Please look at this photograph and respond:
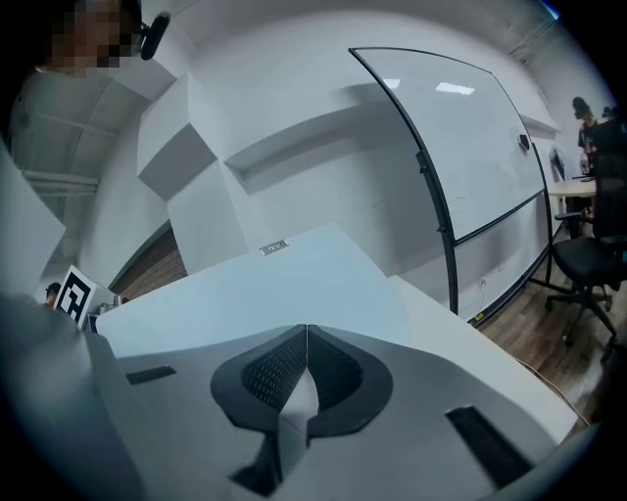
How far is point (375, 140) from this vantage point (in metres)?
0.614

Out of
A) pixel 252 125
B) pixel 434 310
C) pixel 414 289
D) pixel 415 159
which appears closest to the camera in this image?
pixel 434 310

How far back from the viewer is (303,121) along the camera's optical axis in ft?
1.637

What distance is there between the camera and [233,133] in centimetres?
52.7

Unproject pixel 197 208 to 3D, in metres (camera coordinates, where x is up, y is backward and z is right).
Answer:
(0.198, -0.567, -0.518)

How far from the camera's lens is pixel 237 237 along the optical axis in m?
0.565

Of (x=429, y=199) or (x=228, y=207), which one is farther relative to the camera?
(x=429, y=199)

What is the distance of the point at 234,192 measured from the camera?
1.935 ft

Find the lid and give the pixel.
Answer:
(274, 278)

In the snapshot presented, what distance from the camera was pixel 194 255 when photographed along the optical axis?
60.6 cm

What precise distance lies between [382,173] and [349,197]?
213mm

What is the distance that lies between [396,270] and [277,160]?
833 millimetres

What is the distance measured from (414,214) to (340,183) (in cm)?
41.2

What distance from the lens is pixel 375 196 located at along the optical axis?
2.169ft

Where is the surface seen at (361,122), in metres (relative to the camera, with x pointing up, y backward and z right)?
(0.664, -0.593, 0.262)

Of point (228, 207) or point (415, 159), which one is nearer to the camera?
point (228, 207)

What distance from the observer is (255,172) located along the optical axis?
699 mm

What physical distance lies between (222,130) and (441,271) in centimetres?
136.0
